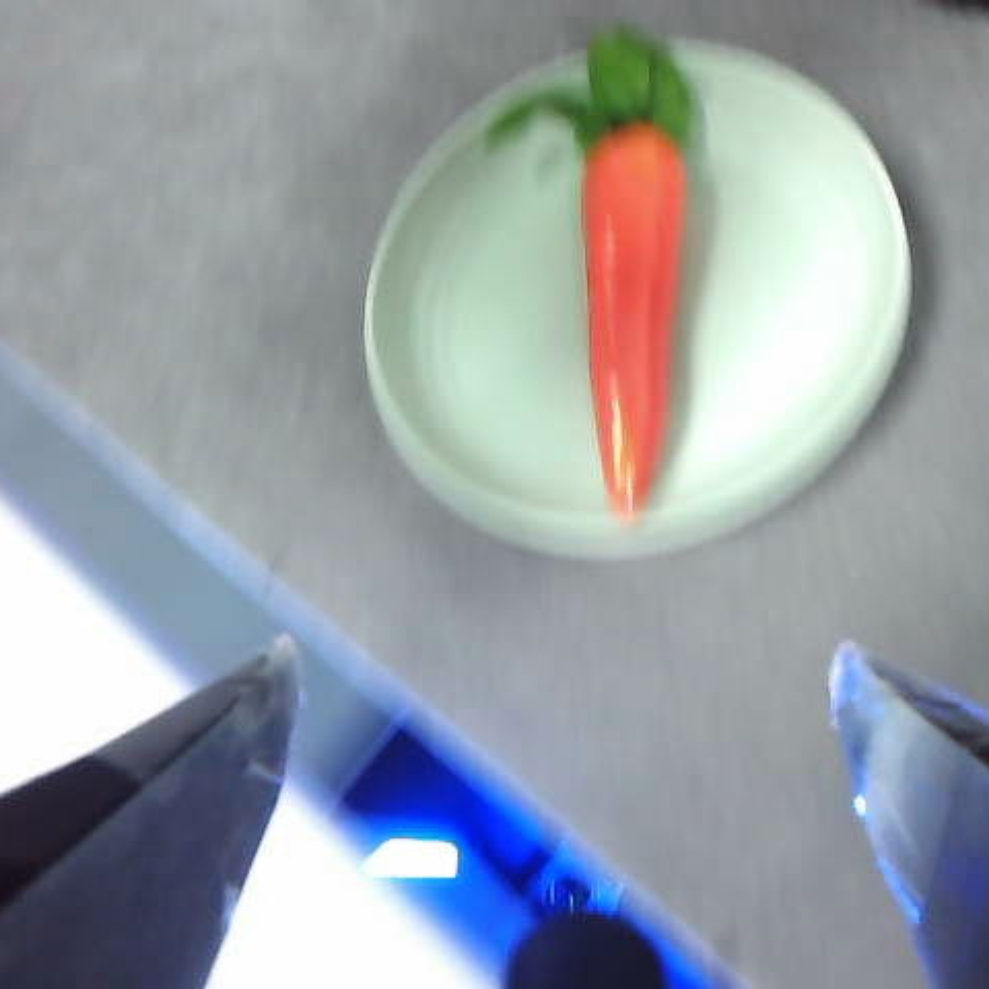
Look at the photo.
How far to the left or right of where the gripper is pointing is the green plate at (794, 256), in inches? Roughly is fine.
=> 3 in right
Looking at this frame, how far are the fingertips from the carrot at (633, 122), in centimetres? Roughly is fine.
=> approx. 27 cm
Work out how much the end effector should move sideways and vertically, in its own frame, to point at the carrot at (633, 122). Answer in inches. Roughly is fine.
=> 1 in right, then 3 in up
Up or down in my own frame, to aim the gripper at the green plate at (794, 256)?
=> up
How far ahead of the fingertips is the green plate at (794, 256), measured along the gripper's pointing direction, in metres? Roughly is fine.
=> approx. 0.24 m
